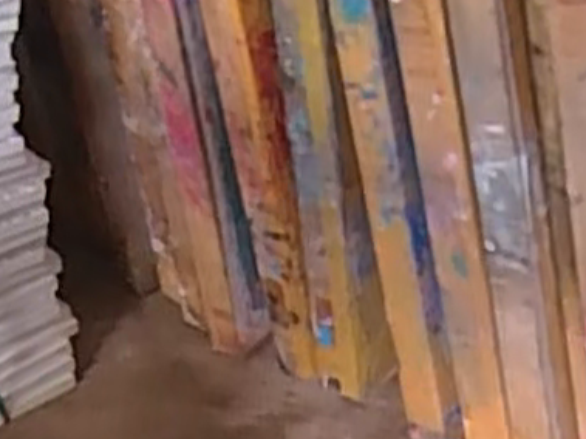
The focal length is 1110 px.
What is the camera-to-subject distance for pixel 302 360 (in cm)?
90.0

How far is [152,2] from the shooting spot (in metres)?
0.788

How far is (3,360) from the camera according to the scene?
86.2 cm

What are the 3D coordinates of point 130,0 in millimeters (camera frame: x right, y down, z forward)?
(-119, -160, 806)

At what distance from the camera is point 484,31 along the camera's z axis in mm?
635

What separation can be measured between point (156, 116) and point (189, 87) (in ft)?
0.162

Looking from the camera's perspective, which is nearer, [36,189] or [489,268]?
[489,268]

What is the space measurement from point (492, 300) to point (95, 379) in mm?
358

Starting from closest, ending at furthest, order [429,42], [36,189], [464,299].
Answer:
[429,42] → [464,299] → [36,189]

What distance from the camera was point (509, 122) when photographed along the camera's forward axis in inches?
25.73

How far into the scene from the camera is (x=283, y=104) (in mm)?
782

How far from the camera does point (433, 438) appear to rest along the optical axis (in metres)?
0.852

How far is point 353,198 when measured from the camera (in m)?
0.805

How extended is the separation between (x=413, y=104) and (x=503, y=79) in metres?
0.076

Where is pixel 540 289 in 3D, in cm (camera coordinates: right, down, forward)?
(15.1, 4.3, 69.9)

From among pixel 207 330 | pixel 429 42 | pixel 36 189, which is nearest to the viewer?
pixel 429 42

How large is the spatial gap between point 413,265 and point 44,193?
0.281 metres

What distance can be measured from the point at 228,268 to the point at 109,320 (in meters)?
0.126

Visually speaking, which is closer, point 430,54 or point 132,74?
point 430,54

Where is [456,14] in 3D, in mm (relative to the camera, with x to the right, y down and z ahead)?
(93, -117, 644)

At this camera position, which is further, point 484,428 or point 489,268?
point 484,428

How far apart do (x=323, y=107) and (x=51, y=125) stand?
1.005 ft

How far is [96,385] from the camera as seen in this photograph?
913 millimetres
